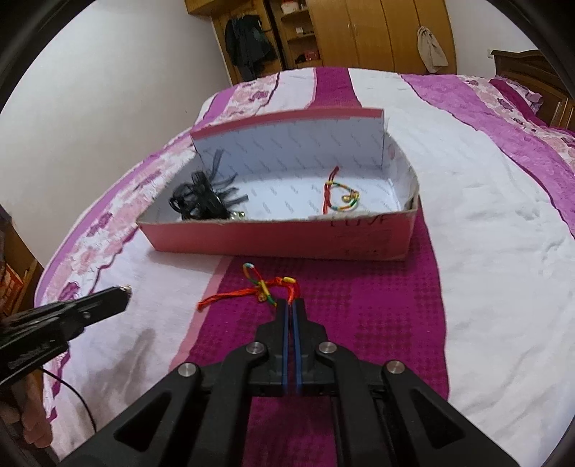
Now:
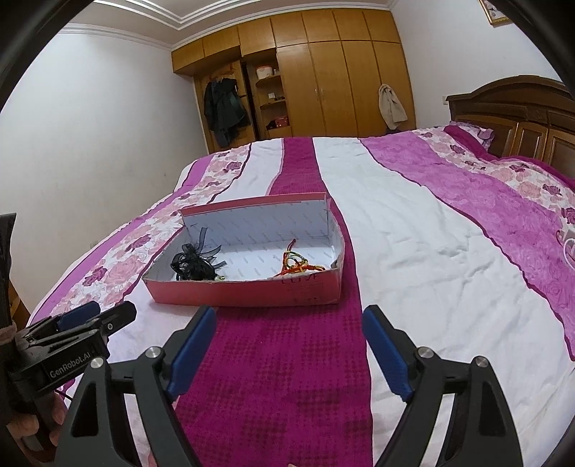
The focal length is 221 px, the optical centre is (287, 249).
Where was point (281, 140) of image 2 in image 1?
[313, 69]
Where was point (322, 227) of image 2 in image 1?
[375, 154]
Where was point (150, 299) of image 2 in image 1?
[149, 246]
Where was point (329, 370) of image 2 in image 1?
hidden
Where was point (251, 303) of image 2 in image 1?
[280, 252]
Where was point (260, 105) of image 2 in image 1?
[286, 39]
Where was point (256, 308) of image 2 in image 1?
[287, 259]
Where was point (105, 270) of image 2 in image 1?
[110, 216]
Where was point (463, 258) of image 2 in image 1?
[539, 225]
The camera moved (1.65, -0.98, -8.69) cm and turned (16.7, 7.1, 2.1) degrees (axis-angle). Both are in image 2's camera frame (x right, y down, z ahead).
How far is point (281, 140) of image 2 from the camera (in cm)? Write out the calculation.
In image 1: (313, 69)
Lens distortion: too large to triangulate
Estimated depth ≈ 121.9 cm
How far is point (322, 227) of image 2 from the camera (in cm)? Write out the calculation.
In image 1: (375, 154)
Lens distortion: too large to triangulate
Estimated depth ≈ 37.0 cm
